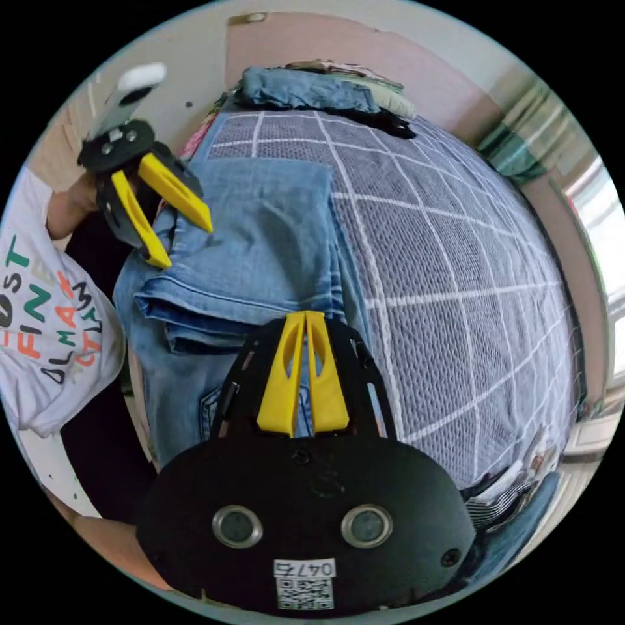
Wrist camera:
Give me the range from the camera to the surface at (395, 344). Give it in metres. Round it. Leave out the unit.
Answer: 0.22
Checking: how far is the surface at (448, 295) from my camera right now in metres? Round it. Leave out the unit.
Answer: 0.25
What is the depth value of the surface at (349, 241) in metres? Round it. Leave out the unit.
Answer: 0.24
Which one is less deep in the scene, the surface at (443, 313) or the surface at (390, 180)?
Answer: surface at (443, 313)
